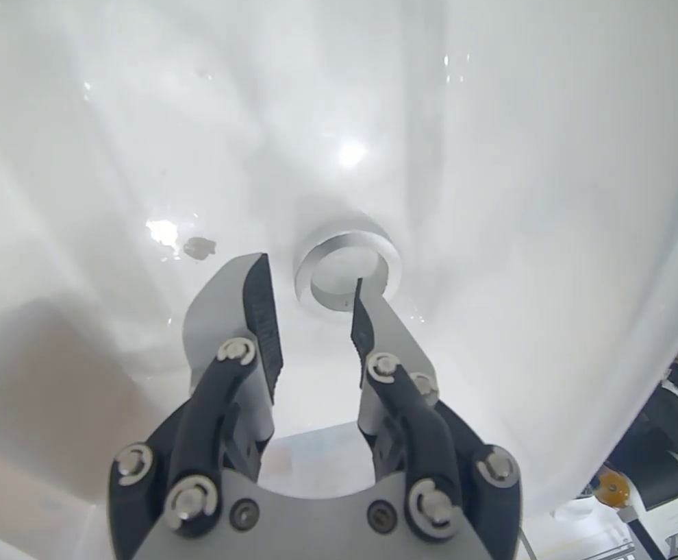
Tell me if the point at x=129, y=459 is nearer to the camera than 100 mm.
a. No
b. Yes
b
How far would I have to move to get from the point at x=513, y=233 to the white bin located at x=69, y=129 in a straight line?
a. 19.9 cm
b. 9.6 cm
a
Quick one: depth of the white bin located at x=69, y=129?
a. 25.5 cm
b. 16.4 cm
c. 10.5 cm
c
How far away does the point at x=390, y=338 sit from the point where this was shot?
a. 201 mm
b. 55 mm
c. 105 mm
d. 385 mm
c
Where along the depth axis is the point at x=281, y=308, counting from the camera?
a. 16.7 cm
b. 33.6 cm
a
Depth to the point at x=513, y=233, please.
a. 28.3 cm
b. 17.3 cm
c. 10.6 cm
b
